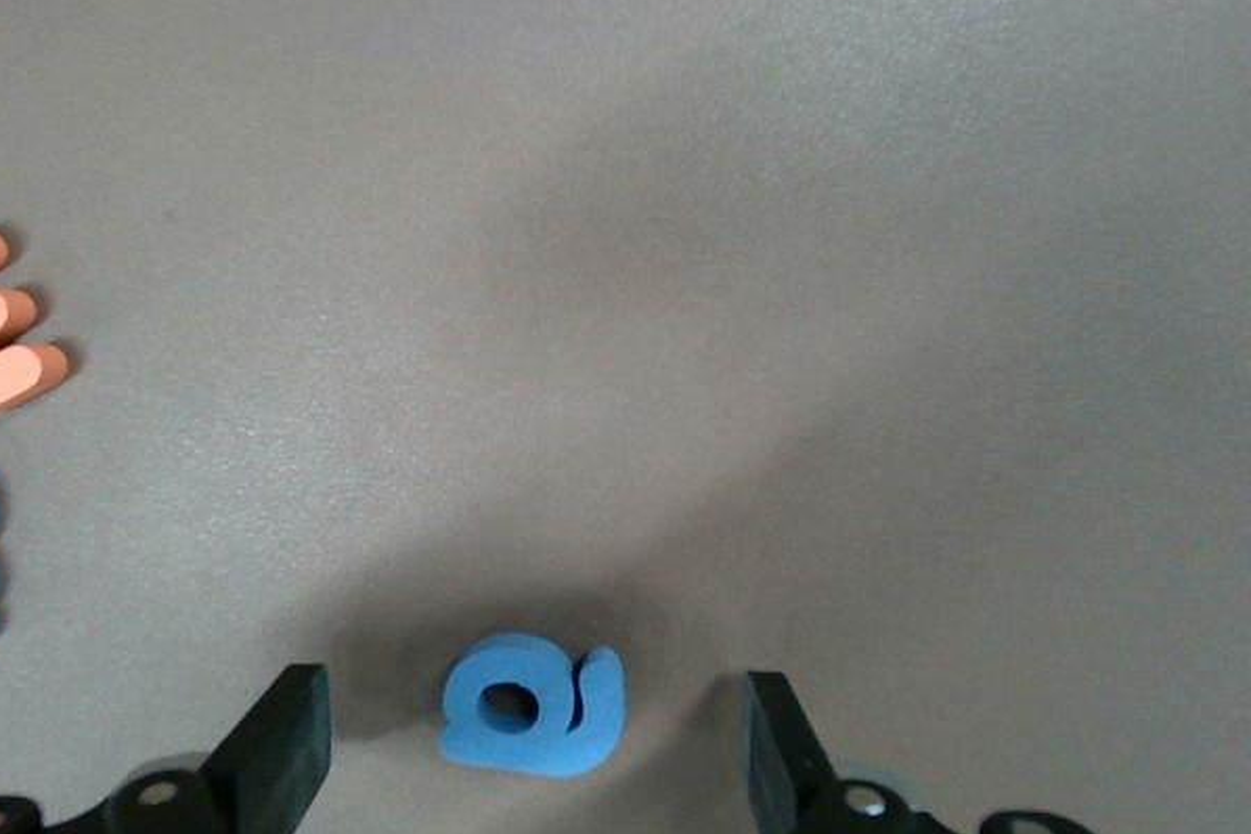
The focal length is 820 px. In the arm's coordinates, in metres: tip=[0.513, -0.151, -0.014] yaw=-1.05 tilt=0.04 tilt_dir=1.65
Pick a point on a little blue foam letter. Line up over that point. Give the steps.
Little blue foam letter: pixel (533, 705)
Going straight down, the gripper lands at: (535, 718)
Gap right in the image ~ 0.000 m
Gap up in the image ~ 0.007 m
Image right, in the arm's axes = (cos(yaw), sin(yaw)) = (cos(-1.05), sin(-1.05)) = (0.498, -0.867)
Image up, in the arm's axes = (-sin(yaw), cos(yaw)) = (0.867, 0.498)
Move = gap right * image right + gap up * image up = 0.000 * (0.498, -0.867) + 0.007 * (0.867, 0.498) = (0.006, 0.003) m
Target = tip + move = (0.513, -0.151) + (0.006, 0.003) = (0.519, -0.148) m
Length of the move = sqrt(0.006**2 + 0.003**2) = 0.007 m
Already lined up (within 0.02 m)? 0.007 < 0.02, so yes
